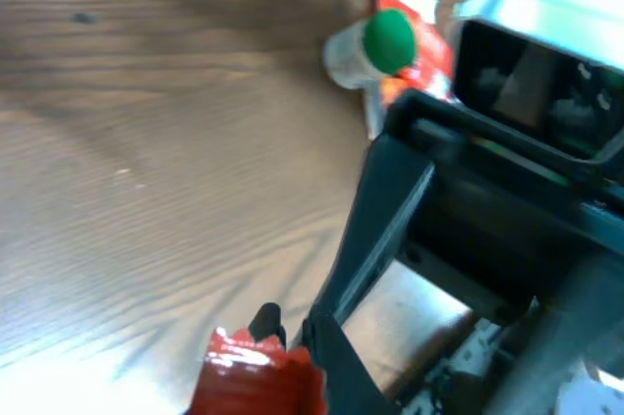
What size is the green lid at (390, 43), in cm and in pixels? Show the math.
Real size ≈ 6.3 cm
Endpoints: (376, 14), (403, 68)
Apparent size = sqrt((403 - 376)^2 + (68 - 14)^2) = 60 px
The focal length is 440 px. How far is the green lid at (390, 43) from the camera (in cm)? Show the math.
Distance from the camera = focal length * real size / apparent size = 440 * 6.3 / 60 = 46.2 cm
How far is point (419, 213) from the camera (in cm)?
16.1
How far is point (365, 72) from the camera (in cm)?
47.1
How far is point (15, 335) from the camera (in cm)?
29.3
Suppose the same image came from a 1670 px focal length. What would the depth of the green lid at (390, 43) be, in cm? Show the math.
Distance from the camera = focal length * real size / apparent size = 1670 * 6.3 / 60 = 175.3 cm
